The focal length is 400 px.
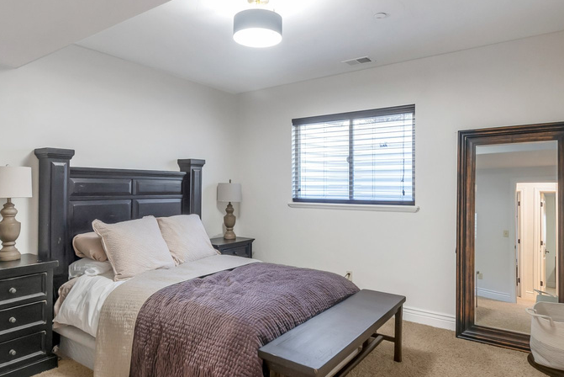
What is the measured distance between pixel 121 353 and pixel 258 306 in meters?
0.90

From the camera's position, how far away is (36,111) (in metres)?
3.11

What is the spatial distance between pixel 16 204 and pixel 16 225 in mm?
272

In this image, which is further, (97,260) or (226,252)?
(226,252)

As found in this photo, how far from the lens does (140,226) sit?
10.7 ft

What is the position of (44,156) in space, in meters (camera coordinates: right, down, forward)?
(-1.86, -0.25, 3.04)

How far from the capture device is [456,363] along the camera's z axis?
2.97 meters

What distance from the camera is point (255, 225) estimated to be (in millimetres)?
4933

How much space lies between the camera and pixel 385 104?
404cm

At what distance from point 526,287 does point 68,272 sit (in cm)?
366

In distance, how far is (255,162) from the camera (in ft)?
16.3

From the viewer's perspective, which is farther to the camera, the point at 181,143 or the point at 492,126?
the point at 181,143

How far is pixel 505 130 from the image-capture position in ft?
11.0

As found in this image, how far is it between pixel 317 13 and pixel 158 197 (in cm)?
231

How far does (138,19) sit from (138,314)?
204cm

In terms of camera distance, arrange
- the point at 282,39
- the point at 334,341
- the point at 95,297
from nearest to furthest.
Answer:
the point at 334,341 → the point at 95,297 → the point at 282,39

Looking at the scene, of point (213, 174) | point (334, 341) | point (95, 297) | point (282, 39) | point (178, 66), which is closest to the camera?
point (334, 341)

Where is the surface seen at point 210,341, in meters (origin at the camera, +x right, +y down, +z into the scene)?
(-0.37, 0.79, 2.06)

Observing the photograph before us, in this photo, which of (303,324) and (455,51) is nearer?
(303,324)

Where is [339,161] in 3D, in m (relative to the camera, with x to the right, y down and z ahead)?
(0.62, -0.29, 4.39)

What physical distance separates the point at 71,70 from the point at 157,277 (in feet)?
6.43

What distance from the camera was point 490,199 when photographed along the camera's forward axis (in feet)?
11.2

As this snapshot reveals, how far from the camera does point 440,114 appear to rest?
374 centimetres
